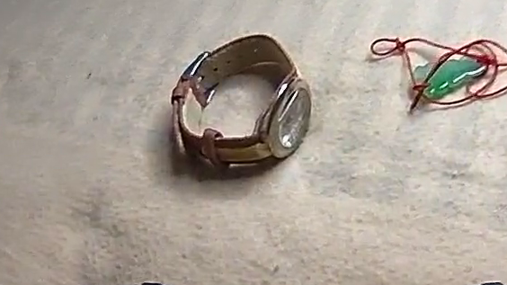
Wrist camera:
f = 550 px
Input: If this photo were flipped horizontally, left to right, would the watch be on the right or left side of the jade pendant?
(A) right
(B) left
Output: (A)
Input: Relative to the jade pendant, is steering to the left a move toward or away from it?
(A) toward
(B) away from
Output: (B)
